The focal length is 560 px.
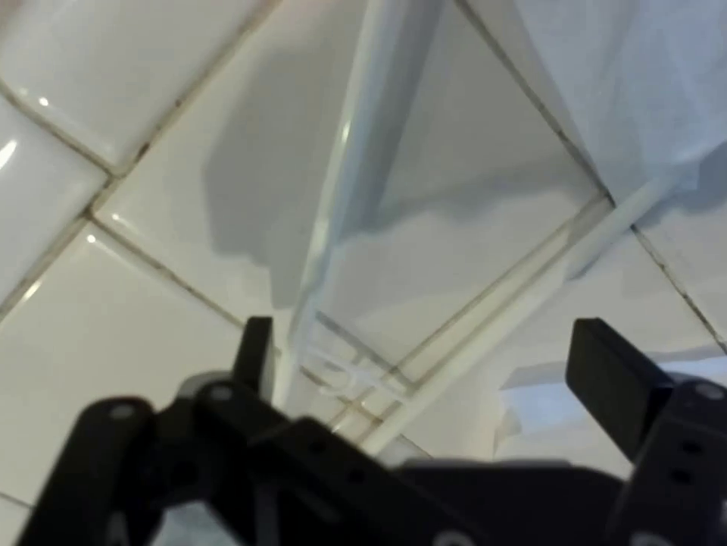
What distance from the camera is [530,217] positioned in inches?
7.25

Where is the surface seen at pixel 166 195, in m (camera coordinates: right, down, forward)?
(-0.057, -0.022, 0.157)

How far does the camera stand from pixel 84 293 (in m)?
0.166

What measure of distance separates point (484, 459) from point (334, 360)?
0.291 feet

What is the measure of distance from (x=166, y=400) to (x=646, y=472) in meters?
0.153

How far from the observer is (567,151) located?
176 millimetres

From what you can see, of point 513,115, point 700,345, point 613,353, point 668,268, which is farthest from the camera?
point 700,345

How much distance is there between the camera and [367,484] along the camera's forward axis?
83 millimetres

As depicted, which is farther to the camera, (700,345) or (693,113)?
(700,345)

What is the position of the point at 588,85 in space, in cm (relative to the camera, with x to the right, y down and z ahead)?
(6.5, -5.4, 16.7)

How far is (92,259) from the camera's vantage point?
161mm

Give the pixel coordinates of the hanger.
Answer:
(330,198)

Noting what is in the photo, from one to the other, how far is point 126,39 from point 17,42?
0.027m

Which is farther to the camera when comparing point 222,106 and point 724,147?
point 724,147

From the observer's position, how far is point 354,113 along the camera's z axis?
0.514 ft

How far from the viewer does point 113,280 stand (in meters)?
0.166

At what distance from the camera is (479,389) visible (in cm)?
21.6

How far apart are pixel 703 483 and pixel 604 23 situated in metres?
0.125
